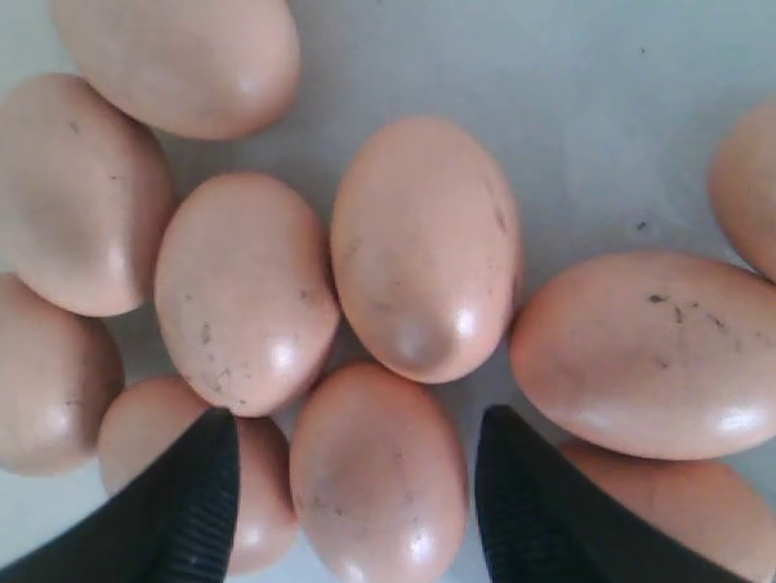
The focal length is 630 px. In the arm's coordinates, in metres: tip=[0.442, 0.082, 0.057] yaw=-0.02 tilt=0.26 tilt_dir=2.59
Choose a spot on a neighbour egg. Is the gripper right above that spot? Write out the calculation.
Neighbour egg: at (645, 348)
Spot straight below the gripper: (375, 413)
Offset right in the picture ≈ 0.050 m
Offset up in the picture ≈ 0.022 m
Picture right, in the arm's axes = (cos(yaw), sin(yaw)) = (cos(-0.02), sin(-0.02)) = (1.000, -0.020)
Picture up, in the arm's axes = (-sin(yaw), cos(yaw)) = (0.020, 1.000)
Move = offset right × picture right + offset up × picture up = 0.050 × (1.000, -0.020) + 0.022 × (0.020, 1.000) = (0.050, 0.021) m
Target = tip + move = (0.442, 0.082) + (0.050, 0.021) = (0.492, 0.103) m
Length of the move = √(0.050² + 0.021²) = 0.054 m
Lined up (within 0.02 m)? 0.054 ≥ 0.02, so no
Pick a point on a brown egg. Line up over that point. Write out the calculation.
Brown egg: at (75, 174)
Spot straight below the gripper: (375, 413)
Offset right in the picture ≈ -0.066 m
Offset up in the picture ≈ 0.048 m
Picture right, in the arm's axes = (cos(yaw), sin(yaw)) = (cos(-0.02), sin(-0.02)) = (1.000, -0.020)
Picture up, in the arm's axes = (-sin(yaw), cos(yaw)) = (0.020, 1.000)
Move = offset right × picture right + offset up × picture up = -0.066 × (1.000, -0.020) + 0.048 × (0.020, 1.000) = (-0.065, 0.049) m
Target = tip + move = (0.442, 0.082) + (-0.065, 0.049) = (0.377, 0.131) m
Length of the move = √((-0.065)² + 0.049²) = 0.081 m
Lined up already (within 0.02 m)? 0.081 ≥ 0.02, so no
